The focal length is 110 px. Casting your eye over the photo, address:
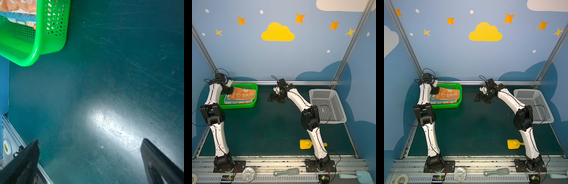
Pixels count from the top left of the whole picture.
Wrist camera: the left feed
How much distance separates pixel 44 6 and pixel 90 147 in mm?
284

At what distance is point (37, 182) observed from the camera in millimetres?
445

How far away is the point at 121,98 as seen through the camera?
0.702ft

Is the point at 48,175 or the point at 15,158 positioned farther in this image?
the point at 48,175

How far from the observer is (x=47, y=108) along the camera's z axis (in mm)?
355

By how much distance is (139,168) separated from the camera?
8.62 inches

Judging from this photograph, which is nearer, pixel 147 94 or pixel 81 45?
pixel 147 94

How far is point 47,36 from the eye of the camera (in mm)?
198

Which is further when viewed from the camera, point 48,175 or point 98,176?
point 48,175

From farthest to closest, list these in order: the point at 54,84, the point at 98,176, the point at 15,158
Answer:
the point at 54,84, the point at 98,176, the point at 15,158

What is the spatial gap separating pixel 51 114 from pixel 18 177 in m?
0.288

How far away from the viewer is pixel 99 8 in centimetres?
20.6

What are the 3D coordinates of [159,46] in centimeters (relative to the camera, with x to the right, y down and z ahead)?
(10.0, -6.5, 16.7)

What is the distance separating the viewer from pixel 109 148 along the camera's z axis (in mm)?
248

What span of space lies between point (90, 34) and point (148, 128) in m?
0.200

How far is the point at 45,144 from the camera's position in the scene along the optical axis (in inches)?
15.58

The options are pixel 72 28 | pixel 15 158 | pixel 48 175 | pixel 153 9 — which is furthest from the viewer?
pixel 48 175

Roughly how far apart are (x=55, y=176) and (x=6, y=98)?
1.475 feet

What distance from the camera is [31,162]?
8.7 centimetres

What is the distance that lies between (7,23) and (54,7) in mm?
313

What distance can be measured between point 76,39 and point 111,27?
0.088 meters

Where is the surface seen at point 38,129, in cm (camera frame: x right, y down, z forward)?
(-19.7, 12.6, 41.0)

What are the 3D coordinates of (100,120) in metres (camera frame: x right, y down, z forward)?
(0.018, 0.058, 0.249)
